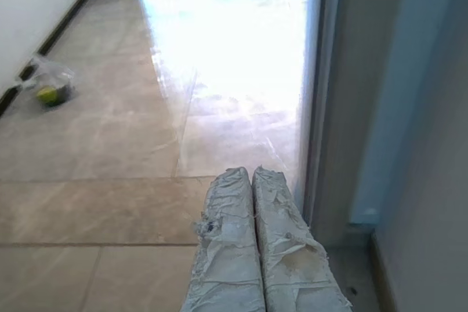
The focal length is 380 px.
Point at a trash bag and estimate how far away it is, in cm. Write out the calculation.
Pixel: (50, 82)
Edges: (39, 101), (59, 62)
Size in pixels = √((59 − 39)² + (101 − 62)²) = 44 px
Real size ≈ 17.9 cm
Distance from the camera = focal length × real size ÷ size in pixels = 380 × 17.9 ÷ 44 = 154.6 cm
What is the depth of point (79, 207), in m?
1.105
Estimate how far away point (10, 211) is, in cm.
112.5
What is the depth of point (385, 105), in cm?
63.0
